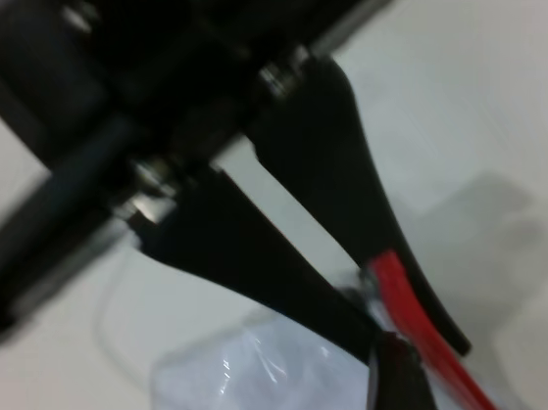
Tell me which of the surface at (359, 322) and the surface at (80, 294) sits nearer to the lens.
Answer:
the surface at (359, 322)
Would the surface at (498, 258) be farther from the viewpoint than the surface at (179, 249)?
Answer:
yes
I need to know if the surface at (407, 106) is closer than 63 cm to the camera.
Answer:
yes
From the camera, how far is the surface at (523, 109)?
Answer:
28.0 cm
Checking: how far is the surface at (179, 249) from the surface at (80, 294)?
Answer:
23.1 cm
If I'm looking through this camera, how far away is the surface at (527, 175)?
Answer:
26.3 cm
